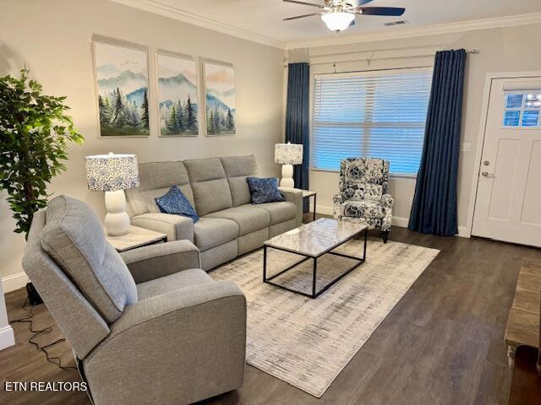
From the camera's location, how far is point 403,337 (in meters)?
2.54

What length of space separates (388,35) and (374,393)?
451cm

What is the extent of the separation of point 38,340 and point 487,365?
2899mm

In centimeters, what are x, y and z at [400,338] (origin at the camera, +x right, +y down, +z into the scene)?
(90, 95, 251)

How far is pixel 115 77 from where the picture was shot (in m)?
3.54

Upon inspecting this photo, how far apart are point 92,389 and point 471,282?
10.7ft

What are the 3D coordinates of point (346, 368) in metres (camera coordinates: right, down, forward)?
(0.46, 1.01, 2.20)

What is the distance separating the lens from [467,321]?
9.00 ft

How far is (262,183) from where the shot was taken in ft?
15.0

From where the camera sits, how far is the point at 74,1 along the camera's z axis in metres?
3.15

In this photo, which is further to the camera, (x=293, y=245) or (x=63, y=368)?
(x=293, y=245)

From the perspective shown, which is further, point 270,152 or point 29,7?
point 270,152

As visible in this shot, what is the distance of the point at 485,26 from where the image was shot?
428cm

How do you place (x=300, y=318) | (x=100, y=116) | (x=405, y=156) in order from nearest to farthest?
1. (x=300, y=318)
2. (x=100, y=116)
3. (x=405, y=156)

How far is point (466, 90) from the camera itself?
179 inches

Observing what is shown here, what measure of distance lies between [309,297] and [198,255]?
109 centimetres

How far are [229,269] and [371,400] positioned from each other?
198 centimetres

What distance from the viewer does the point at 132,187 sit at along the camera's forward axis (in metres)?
3.06

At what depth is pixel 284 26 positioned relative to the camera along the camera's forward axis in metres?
4.65

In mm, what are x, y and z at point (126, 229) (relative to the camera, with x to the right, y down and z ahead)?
(-1227, 234, 3088)

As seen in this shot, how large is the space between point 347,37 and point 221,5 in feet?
7.07

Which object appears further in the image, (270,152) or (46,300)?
(270,152)

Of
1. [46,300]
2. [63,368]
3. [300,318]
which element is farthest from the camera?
[300,318]
